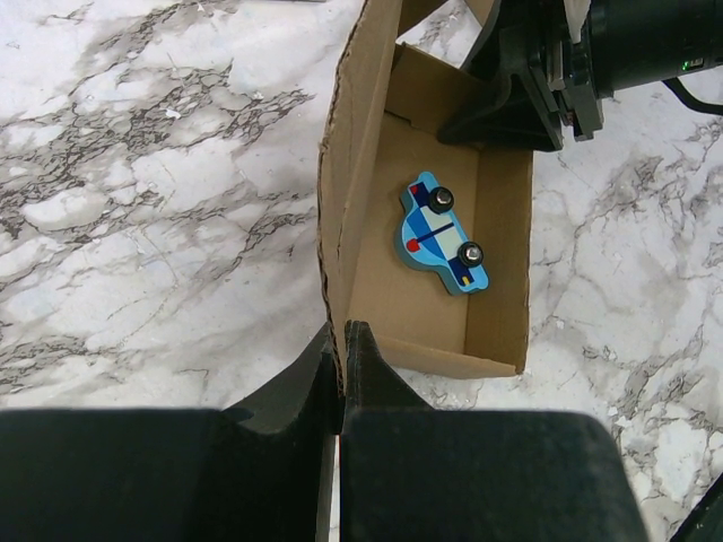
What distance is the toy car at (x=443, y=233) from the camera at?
27.8 centimeters.
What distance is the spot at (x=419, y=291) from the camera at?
27.8 centimeters.
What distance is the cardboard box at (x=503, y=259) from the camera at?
27.0 centimeters.
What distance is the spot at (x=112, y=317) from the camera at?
23.1 centimeters.
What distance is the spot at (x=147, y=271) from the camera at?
24.3 centimeters.
